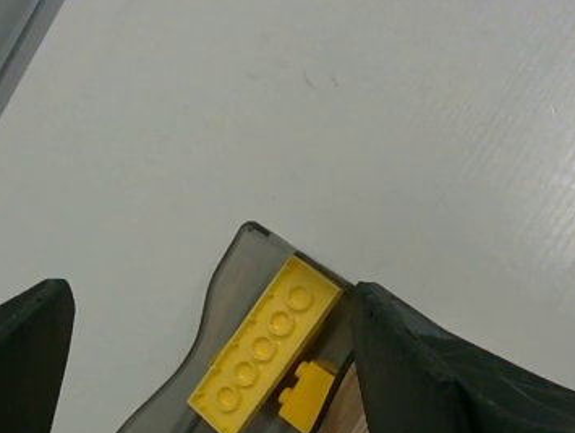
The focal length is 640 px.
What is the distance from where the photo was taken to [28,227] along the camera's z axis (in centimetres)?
43.7

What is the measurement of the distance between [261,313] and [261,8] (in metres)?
0.20

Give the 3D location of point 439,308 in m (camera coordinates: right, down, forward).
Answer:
(0.077, 0.047, 0.330)

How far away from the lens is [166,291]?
38.8 centimetres

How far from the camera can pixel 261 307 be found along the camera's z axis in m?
0.33

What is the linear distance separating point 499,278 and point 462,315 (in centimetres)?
2.6

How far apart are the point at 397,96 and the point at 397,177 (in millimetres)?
46

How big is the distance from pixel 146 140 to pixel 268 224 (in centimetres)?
10.7

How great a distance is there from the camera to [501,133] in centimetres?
33.6

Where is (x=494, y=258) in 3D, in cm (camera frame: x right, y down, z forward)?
(10.3, 2.1, 32.6)

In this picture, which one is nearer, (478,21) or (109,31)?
(478,21)

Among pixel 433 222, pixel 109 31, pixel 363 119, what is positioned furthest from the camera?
pixel 109 31

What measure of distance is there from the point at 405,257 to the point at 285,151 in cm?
9.4

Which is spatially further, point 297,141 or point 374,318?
point 297,141

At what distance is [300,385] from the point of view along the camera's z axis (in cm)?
31.2

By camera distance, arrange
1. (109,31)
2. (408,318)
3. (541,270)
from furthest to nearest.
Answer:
(109,31) > (541,270) > (408,318)

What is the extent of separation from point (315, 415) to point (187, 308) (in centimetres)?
11.3

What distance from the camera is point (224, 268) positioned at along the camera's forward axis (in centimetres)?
30.7

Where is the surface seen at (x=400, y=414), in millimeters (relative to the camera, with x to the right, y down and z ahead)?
(19, 33, 108)

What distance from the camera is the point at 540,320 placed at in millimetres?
313

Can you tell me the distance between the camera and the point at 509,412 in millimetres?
74

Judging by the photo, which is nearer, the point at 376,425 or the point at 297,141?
the point at 376,425

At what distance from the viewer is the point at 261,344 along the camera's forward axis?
322 mm
